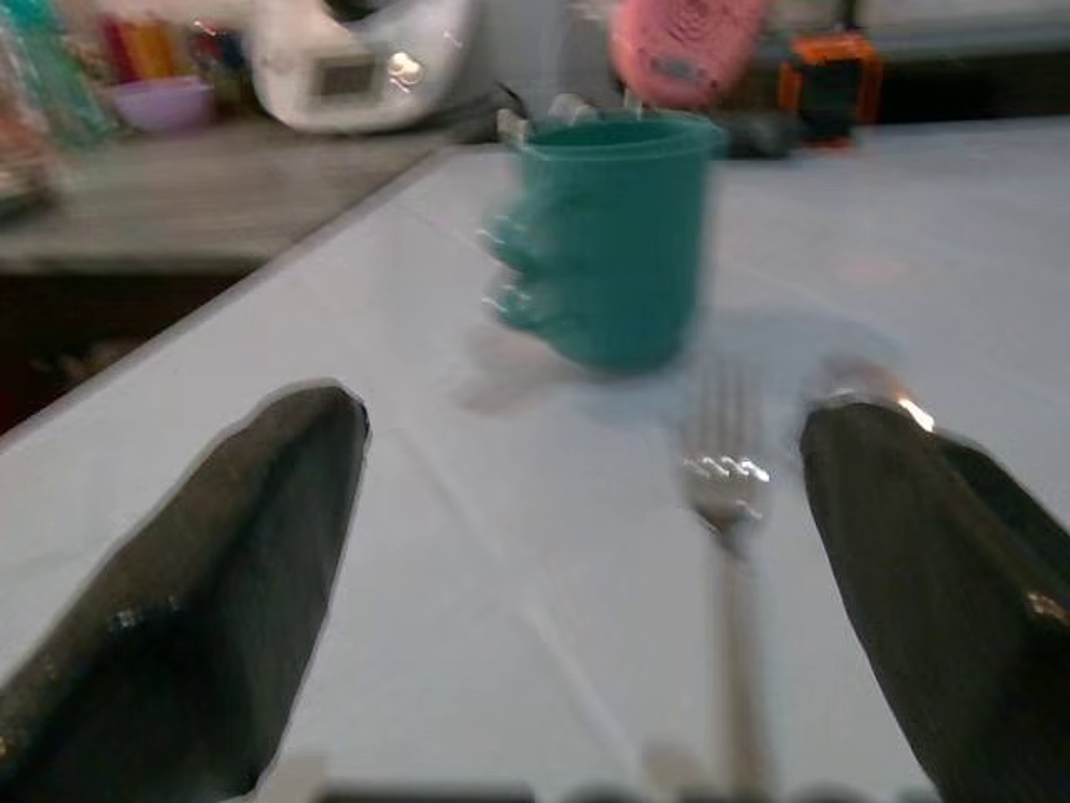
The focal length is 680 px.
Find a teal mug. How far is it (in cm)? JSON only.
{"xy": [599, 235], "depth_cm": 24.5}
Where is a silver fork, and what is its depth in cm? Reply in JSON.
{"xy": [726, 484], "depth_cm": 22.4}
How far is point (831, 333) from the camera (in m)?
0.309
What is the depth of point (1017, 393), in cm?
25.7
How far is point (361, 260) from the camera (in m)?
0.459
